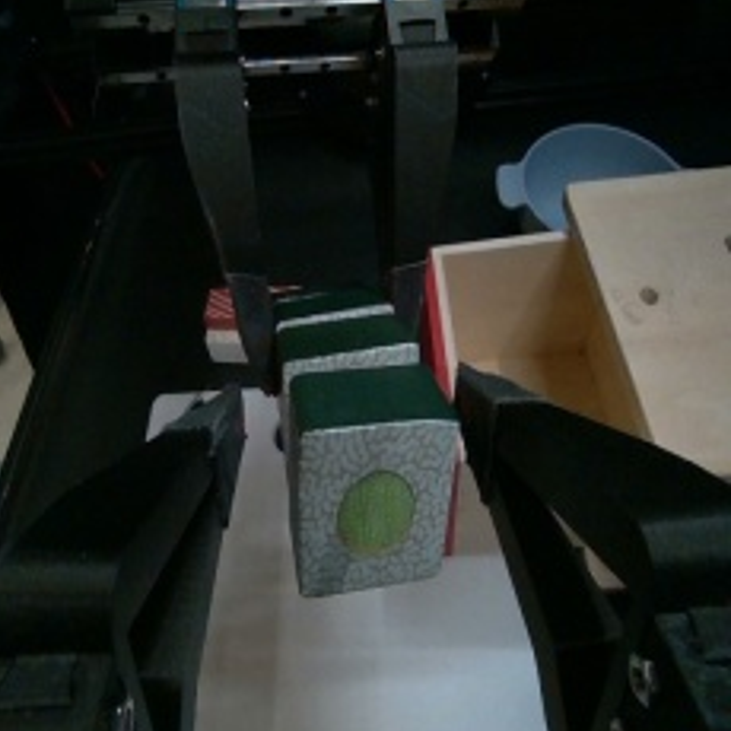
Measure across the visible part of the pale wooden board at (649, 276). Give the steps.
True size ≈ 13.3 cm
Edge pixels: (649, 179), (649, 430)
Size in pixels = 430 − 179 = 251 px
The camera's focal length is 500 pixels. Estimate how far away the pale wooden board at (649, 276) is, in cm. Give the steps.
Depth = focal length × true size ÷ size in pixels = 500 × 13.3 ÷ 251 = 26.5 cm
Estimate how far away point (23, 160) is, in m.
0.572
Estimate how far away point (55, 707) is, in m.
0.067
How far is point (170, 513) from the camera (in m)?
0.088
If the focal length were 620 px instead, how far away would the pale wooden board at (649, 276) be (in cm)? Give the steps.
Depth = focal length × true size ÷ size in pixels = 620 × 13.3 ÷ 251 = 32.9 cm
